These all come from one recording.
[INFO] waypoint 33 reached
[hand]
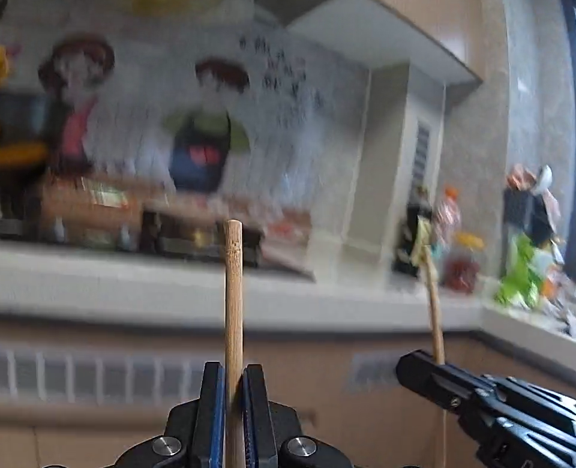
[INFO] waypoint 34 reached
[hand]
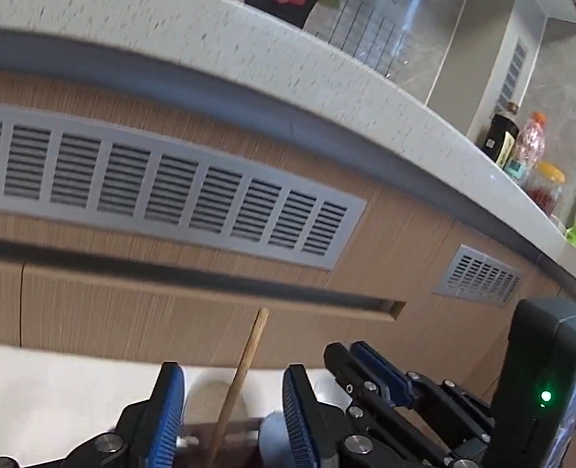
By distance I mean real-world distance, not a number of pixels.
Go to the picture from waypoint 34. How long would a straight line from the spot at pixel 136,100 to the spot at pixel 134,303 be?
About 7.0 in apart.
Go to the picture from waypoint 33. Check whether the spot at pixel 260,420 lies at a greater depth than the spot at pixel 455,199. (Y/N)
N
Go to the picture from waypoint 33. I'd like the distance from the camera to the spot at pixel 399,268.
Looks like 41.9 in.
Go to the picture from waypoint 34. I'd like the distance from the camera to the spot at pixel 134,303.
12.0 in or so.
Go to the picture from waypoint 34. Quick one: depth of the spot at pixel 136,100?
About 9.0 in.
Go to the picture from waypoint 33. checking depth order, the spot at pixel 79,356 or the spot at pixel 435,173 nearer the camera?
The spot at pixel 79,356, it seems.
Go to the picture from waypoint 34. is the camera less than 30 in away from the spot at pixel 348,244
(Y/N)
Y
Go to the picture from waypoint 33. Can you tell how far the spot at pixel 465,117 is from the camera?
Its depth is about 43.3 in.
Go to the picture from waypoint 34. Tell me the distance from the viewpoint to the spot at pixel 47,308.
About 10.5 in from the camera.
